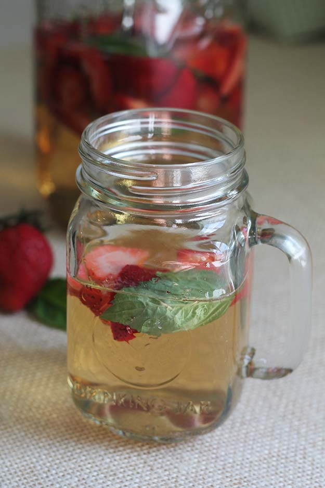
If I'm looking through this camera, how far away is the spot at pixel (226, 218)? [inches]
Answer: Approximately 18.8 inches.
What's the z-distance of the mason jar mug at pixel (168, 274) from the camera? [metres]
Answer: The mason jar mug at pixel (168, 274) sits about 0.468 metres away.
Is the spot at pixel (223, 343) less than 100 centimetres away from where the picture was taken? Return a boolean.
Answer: True
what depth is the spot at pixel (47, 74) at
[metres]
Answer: Looks like 0.671 metres.
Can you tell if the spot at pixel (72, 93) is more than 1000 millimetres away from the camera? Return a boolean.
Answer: False
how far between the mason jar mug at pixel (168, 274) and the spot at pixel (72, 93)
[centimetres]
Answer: They're about 21.7 centimetres apart.
